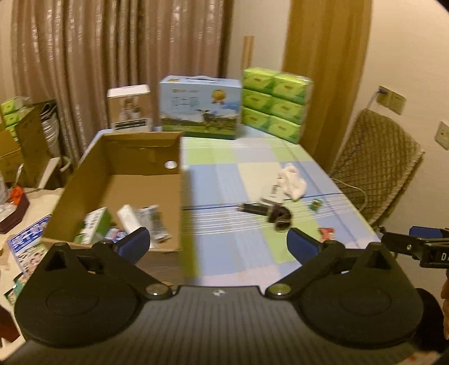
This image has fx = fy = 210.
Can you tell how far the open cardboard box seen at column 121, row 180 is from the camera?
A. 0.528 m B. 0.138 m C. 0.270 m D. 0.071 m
A
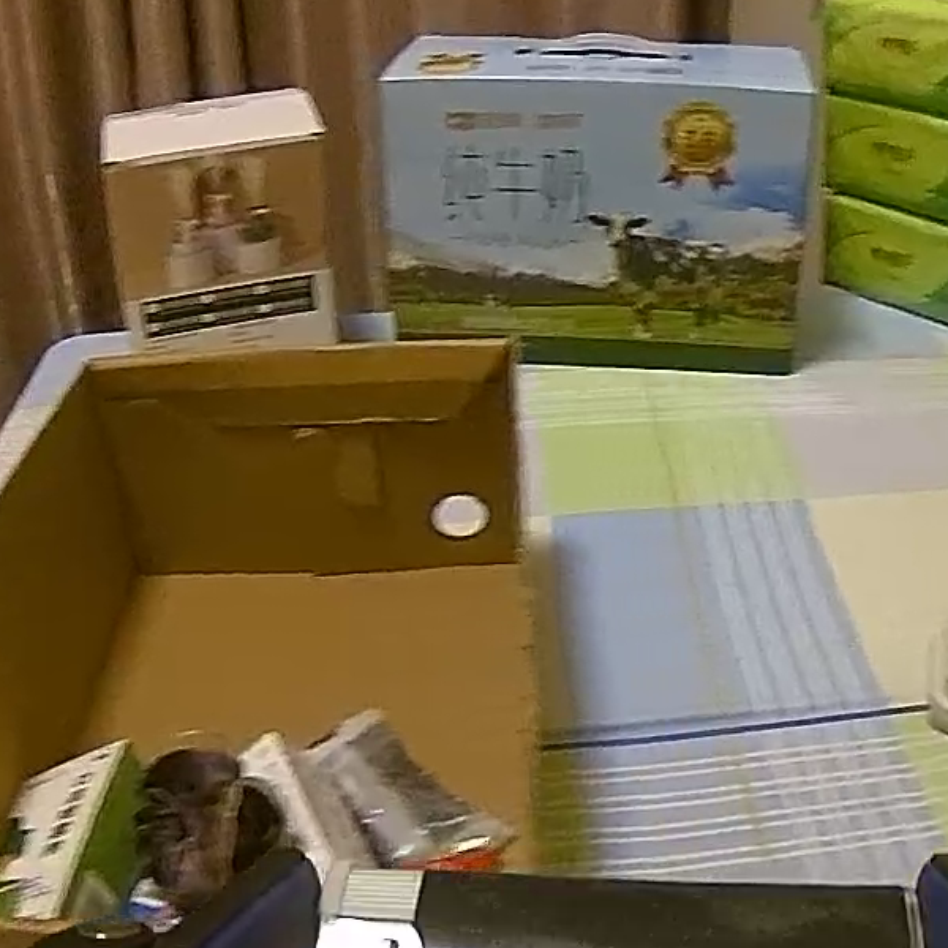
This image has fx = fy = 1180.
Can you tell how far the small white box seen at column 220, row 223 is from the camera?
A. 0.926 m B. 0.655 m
B
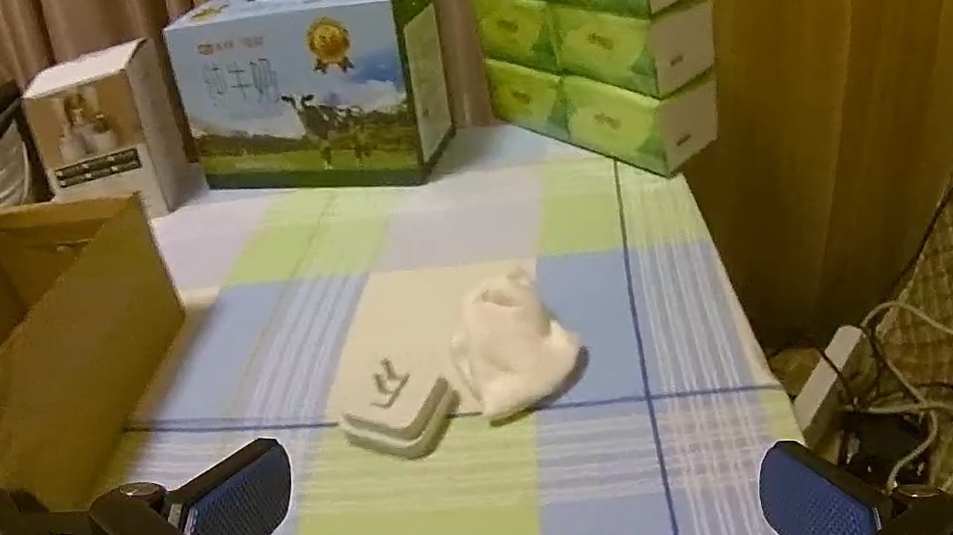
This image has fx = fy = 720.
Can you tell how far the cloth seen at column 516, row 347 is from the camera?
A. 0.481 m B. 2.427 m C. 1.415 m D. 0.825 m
A
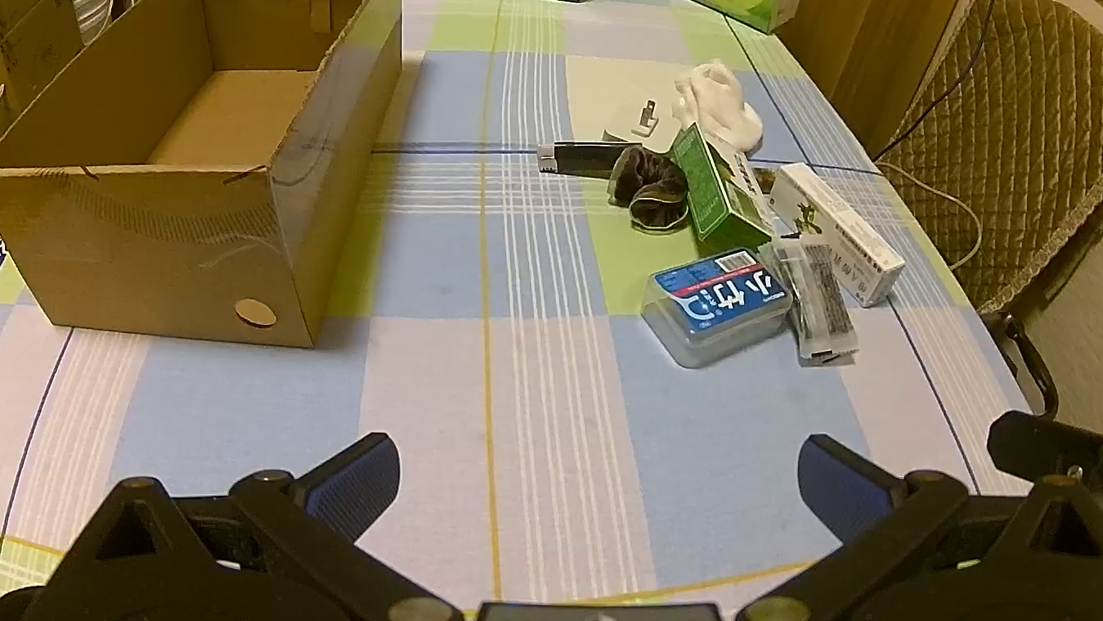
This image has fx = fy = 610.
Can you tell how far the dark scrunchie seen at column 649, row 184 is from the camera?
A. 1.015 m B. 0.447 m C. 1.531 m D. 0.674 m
B
